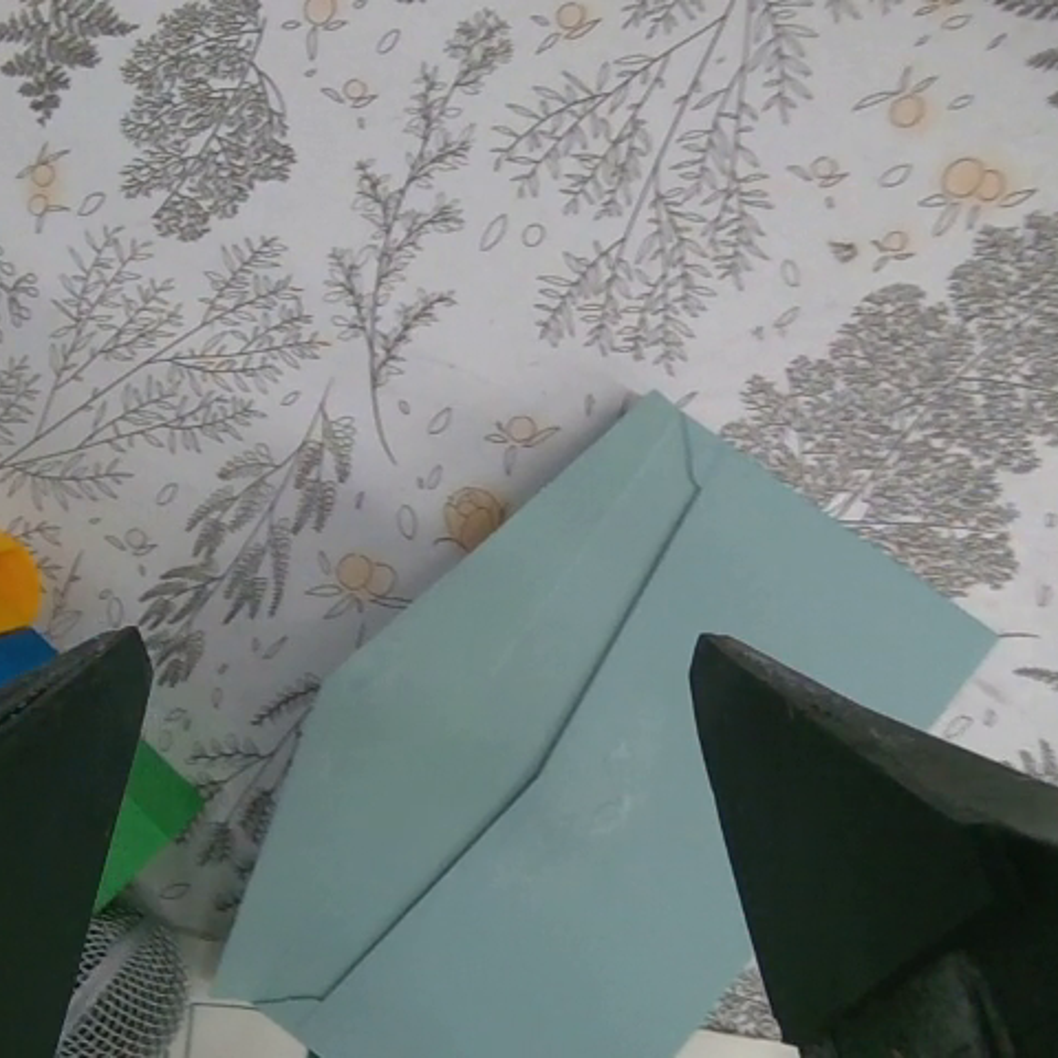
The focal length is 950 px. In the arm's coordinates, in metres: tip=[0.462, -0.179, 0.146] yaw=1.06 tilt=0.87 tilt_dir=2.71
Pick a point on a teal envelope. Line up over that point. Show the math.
Teal envelope: at (488, 913)
Where the gripper would land: (457, 607)
Gap right in the image ≈ 0.008 m
Gap up in the image ≈ -0.093 m
Image right, in the arm's axes = (cos(yaw), sin(yaw)) = (cos(1.06), sin(1.06)) = (0.489, 0.872)
Image up, in the arm's axes = (-sin(yaw), cos(yaw)) = (-0.872, 0.489)
Move = gap right · image right + gap up · image up = 0.008 · (0.489, 0.872) + (-0.093) · (-0.872, 0.489) = (0.085, -0.039) m
Goal = tip + move = (0.462, -0.179) + (0.085, -0.039) = (0.547, -0.218) m
Distance to move = √(0.085² + (-0.039)²) = 0.094 m
Lined up before moving (within 0.02 m)? 0.094 ≥ 0.02, so no
